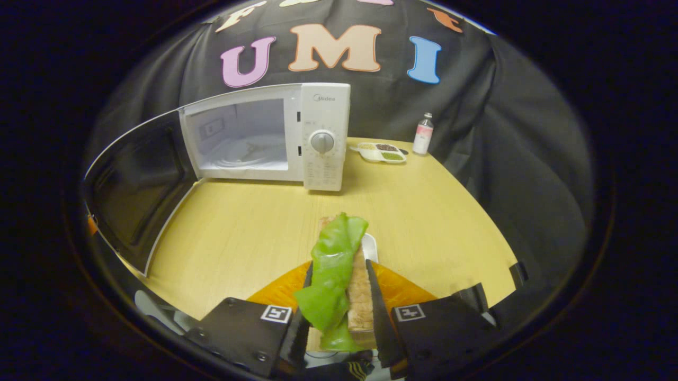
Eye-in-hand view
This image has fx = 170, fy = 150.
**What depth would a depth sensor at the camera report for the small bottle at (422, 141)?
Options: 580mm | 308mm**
580mm

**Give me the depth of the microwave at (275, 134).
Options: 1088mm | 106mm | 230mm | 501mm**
501mm

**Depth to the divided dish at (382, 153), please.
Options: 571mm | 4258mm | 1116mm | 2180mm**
571mm

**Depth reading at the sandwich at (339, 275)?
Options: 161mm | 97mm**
97mm

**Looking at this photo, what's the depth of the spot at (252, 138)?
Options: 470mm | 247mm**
470mm

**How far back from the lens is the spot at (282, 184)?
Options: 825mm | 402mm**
402mm

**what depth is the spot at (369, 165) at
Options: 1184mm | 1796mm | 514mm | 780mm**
514mm

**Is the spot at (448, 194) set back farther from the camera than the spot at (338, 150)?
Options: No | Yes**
Yes

